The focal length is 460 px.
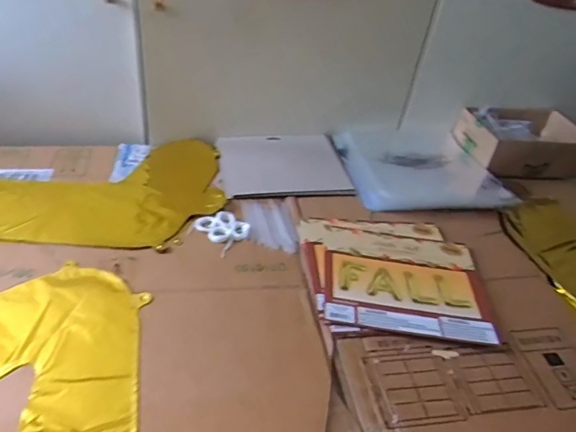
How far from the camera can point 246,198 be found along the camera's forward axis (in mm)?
674

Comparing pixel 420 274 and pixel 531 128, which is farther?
pixel 531 128

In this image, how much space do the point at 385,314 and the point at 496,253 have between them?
0.783 feet

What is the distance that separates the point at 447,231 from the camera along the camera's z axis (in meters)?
0.709

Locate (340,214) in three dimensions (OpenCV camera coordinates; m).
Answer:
(0.077, -0.004, 0.689)

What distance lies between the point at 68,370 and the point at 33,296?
4.28 inches

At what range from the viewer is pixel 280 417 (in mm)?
441

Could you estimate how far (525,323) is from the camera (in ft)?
1.948

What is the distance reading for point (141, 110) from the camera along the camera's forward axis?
0.755 metres

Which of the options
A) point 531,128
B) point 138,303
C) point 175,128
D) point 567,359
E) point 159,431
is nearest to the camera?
point 159,431

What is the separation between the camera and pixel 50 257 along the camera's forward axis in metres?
0.548

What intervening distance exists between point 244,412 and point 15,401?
210 millimetres

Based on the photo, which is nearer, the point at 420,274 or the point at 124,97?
the point at 420,274

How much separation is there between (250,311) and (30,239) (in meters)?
0.300

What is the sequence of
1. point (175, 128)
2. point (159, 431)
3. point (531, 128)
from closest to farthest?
point (159, 431) → point (175, 128) → point (531, 128)

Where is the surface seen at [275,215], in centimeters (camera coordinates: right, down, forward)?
(-1.9, -0.1, 66.2)

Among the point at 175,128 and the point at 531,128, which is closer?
the point at 175,128

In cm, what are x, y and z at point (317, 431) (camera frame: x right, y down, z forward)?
(2.6, 20.0, 44.0)

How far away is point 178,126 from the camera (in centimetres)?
87.8

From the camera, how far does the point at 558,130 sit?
100.3 centimetres

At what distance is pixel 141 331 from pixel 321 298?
0.208 m

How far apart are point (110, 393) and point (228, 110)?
59.6 centimetres

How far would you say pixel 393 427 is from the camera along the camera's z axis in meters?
0.466
